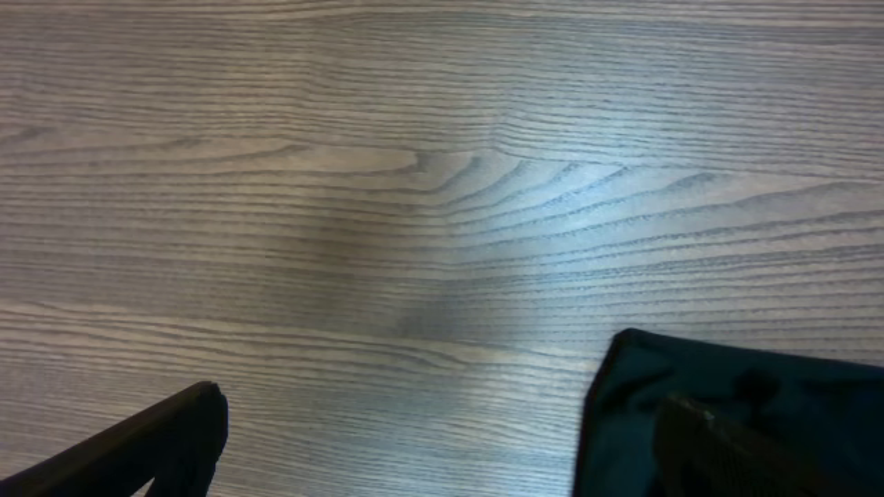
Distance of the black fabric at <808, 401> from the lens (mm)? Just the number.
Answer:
280
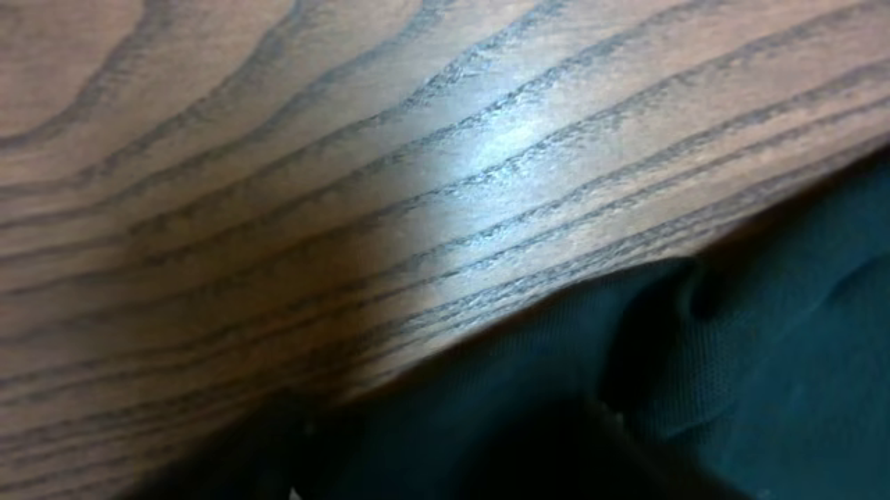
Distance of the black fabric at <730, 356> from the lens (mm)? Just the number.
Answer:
97
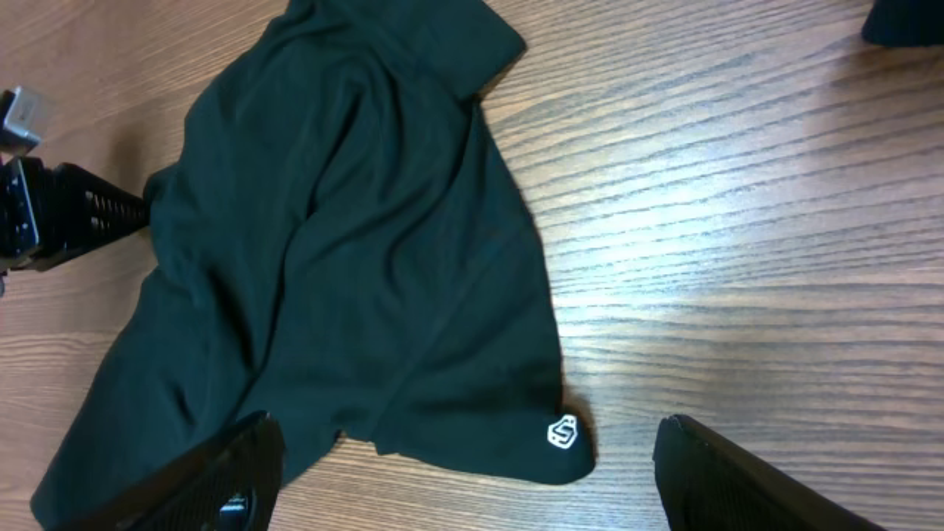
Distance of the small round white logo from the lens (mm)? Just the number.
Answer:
274
